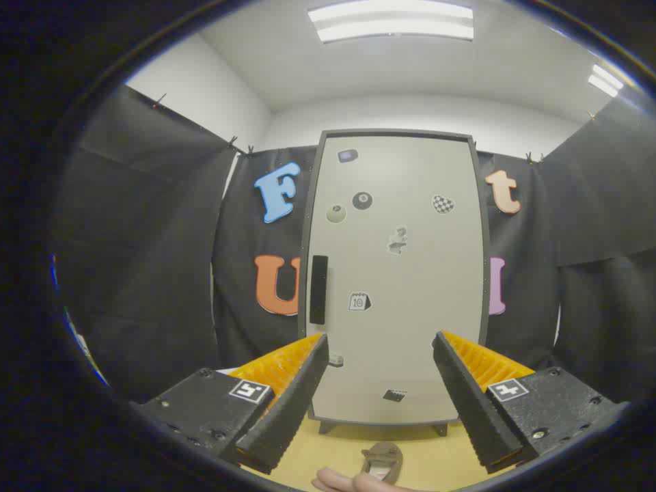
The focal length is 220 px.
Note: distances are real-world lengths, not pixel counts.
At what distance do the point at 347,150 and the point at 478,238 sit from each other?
385mm

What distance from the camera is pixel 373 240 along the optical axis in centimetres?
43.4

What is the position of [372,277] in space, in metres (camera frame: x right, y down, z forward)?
(0.085, 0.071, 0.420)

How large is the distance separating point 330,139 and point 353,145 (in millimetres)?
75

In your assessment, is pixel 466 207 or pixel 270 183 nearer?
pixel 466 207

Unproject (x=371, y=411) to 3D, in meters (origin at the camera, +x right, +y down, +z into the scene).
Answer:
(0.069, 0.442, 0.359)

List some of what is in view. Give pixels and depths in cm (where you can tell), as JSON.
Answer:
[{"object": "brown shoe", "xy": [381, 462]}, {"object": "tall pale-grey shoe cabinet", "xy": [403, 328], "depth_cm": 38.1}]

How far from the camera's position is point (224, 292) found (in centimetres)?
118.7

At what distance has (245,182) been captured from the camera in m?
1.357

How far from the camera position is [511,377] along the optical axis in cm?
5.2

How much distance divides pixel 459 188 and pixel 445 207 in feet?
0.215

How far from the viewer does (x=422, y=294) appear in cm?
38.3

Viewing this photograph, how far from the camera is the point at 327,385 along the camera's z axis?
400 millimetres

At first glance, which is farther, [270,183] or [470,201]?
[270,183]

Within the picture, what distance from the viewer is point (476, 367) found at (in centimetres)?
7.4

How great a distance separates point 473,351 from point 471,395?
0.041m

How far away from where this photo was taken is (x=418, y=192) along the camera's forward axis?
426mm

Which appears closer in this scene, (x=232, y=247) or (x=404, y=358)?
(x=404, y=358)
